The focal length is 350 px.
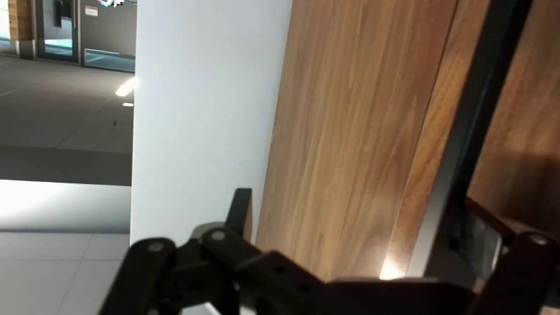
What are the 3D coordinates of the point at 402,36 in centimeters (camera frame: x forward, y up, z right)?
(36.6, 12.6, 12.8)

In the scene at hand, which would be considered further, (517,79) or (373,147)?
(373,147)

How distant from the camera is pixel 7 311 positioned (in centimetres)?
127.8

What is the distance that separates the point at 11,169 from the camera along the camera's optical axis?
1.79 metres

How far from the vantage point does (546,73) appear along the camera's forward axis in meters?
0.21

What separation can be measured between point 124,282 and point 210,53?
2.320 ft

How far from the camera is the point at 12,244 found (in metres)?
1.64

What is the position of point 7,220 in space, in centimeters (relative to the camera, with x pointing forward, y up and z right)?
(173.2, -31.4, -135.9)

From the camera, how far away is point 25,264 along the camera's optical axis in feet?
5.02

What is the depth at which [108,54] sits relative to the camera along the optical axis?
21.469ft

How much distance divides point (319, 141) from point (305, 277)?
47.0 centimetres

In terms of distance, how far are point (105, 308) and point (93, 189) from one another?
1.93 m

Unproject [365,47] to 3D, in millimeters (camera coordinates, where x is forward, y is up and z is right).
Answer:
(437, 138, 107)

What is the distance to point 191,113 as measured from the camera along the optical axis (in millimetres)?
774

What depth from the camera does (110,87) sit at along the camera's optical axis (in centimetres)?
563.1

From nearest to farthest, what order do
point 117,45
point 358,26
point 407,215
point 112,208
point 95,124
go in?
point 407,215
point 358,26
point 112,208
point 95,124
point 117,45

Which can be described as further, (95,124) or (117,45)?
(117,45)

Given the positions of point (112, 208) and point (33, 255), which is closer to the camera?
point (33, 255)

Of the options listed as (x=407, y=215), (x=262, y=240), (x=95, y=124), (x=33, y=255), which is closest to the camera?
(x=407, y=215)

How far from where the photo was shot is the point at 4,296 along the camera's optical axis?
1.34 meters

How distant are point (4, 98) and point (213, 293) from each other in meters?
5.21

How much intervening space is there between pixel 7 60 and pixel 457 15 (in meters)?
8.22

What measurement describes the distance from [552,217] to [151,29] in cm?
71.3
